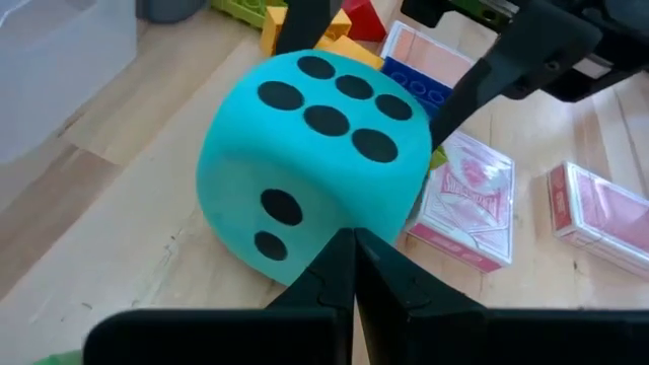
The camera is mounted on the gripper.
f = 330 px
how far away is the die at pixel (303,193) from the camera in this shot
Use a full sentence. Along the camera's viewing axis, the die at pixel (303,193) is 109 mm out.
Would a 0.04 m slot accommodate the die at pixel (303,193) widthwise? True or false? false
